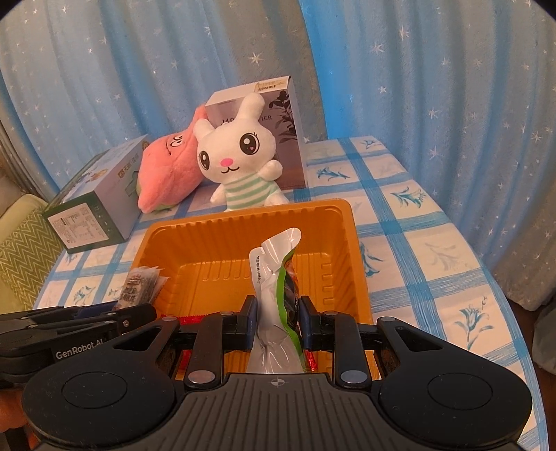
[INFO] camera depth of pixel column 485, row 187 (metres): 0.556
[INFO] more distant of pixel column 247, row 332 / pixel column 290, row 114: pixel column 290, row 114
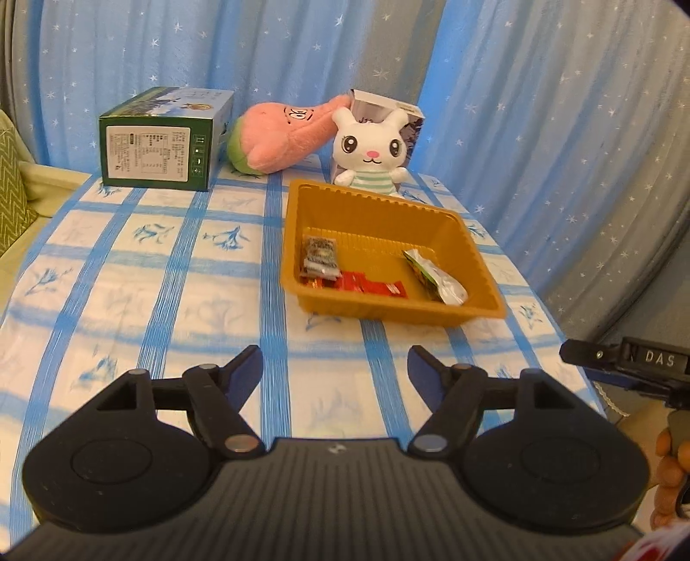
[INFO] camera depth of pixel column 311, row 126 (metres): 0.534
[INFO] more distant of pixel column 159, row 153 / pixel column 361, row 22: pixel column 361, row 22
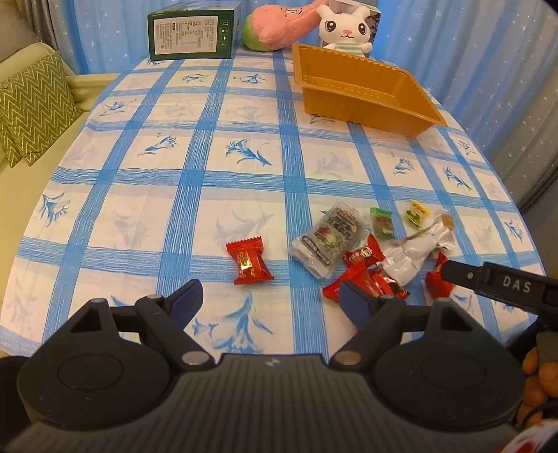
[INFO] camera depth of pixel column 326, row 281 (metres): 0.234
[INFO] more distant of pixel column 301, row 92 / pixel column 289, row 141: pixel column 301, row 92
